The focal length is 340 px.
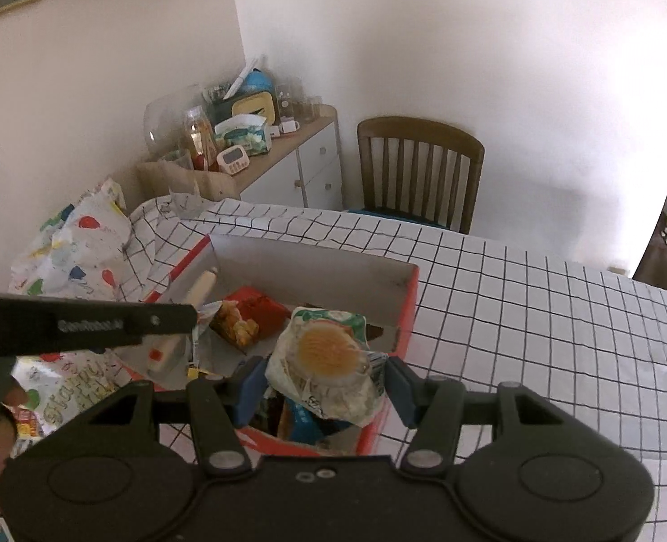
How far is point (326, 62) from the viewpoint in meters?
0.964

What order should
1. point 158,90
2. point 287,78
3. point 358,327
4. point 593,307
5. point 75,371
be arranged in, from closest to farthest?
1. point 358,327
2. point 75,371
3. point 593,307
4. point 158,90
5. point 287,78

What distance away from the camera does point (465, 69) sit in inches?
32.26

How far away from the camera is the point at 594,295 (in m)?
0.395

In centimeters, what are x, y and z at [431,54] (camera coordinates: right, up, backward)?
(29.8, 65.7, -82.8)

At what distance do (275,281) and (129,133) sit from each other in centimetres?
66.2

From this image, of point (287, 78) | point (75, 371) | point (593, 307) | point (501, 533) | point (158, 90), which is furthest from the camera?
point (287, 78)

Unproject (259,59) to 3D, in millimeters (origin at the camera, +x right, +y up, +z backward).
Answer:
(-263, 770, -1021)

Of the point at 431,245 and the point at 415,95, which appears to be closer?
the point at 431,245

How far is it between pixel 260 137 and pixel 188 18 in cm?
51.4

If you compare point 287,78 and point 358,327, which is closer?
point 358,327

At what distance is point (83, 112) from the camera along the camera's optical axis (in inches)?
22.04

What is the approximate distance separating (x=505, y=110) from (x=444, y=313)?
0.803 metres

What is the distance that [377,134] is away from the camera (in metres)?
1.039

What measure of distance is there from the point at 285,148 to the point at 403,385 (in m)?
0.846

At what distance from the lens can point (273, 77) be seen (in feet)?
3.472

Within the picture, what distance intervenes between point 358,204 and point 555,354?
101.4 centimetres

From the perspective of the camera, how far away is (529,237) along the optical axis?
1071 millimetres

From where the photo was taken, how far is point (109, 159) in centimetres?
67.3

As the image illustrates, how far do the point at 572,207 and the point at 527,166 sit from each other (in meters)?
0.222

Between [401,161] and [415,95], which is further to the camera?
[401,161]

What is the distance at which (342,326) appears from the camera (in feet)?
0.463

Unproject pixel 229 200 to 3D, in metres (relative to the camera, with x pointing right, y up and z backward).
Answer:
(-0.219, 0.152, -0.677)
